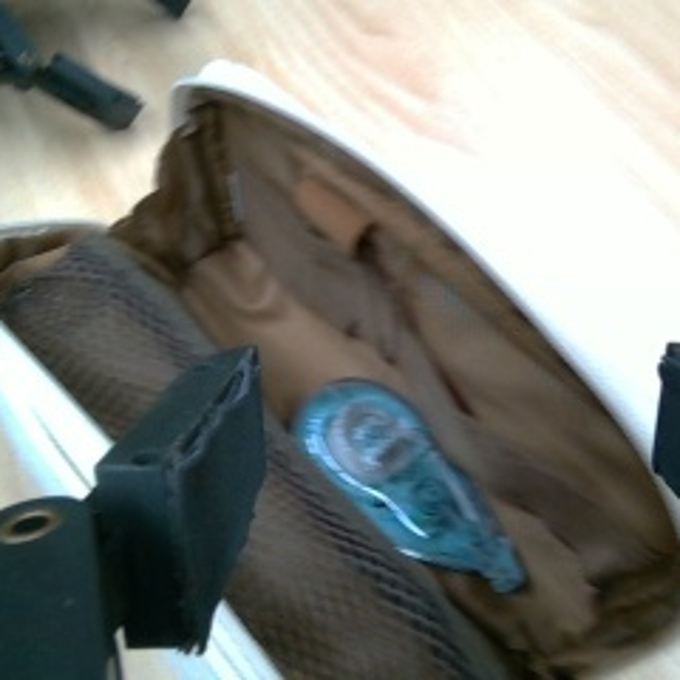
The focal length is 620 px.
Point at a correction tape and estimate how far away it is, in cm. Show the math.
Location: (409, 480)
Endpoints: (323, 392), (512, 591)
Size in the image = √((512 - 323)² + (591 - 392)²) = 274 px
Real size ≈ 9.1 cm
Distance from the camera = focal length × real size / size in the image = 620 × 9.1 / 274 = 20.6 cm
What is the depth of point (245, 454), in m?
0.09
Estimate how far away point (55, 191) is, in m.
0.29
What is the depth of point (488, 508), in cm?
20.9
